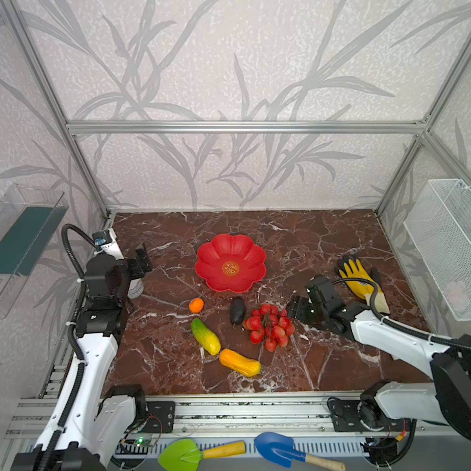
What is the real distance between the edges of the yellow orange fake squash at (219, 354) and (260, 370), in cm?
12.4
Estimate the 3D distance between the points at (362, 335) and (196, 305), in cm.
49.9
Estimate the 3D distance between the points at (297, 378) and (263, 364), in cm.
10.3
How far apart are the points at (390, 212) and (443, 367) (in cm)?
92.0
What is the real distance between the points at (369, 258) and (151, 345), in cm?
83.1
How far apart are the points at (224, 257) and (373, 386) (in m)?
0.608
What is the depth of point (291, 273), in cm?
104.7
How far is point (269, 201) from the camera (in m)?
1.246
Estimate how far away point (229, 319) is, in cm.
91.8
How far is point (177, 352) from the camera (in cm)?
86.5
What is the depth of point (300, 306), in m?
0.811
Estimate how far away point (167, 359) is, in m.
0.853
